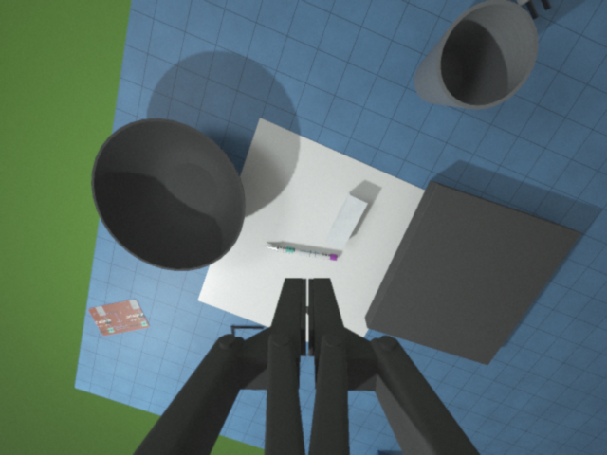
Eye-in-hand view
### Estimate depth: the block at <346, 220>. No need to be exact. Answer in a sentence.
In this image, the depth of the block at <346, 220> is roughly 0.36m.

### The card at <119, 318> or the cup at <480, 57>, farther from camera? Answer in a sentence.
Of the card at <119, 318> and the cup at <480, 57>, the more distant from the viewpoint is the card.

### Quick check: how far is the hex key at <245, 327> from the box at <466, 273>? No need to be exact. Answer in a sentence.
The box at <466, 273> lies at a distance from the hex key at <245, 327> of about 0.32m.

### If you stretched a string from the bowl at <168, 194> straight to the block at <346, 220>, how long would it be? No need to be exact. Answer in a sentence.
The bowl at <168, 194> and the block at <346, 220> are 0.24m apart.

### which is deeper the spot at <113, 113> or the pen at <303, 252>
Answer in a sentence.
Between the pen at <303, 252> and the spot at <113, 113>, the one that lies farther from the camera is the spot at <113, 113>.

